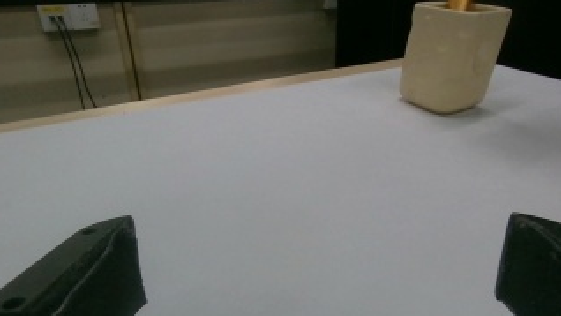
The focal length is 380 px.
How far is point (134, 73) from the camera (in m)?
1.42
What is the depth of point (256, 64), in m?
1.67
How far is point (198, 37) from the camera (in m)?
1.49
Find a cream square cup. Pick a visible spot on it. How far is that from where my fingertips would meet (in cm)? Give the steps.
Where the fingertips would meet: at (313, 230), depth ≈ 11.4 cm
Cream square cup: at (452, 53), depth ≈ 40.0 cm
Ahead = object depth − fingertip depth = 40.0 − 11.4 = 28.6 cm
Right of the fingertips ≈ 17.1 cm
Down from the fingertips ≈ -16.7 cm
Total distance = √(ahead² + right² + down²) = √(28.6² + 17.1² + (-16.7)²) = 37.3 cm
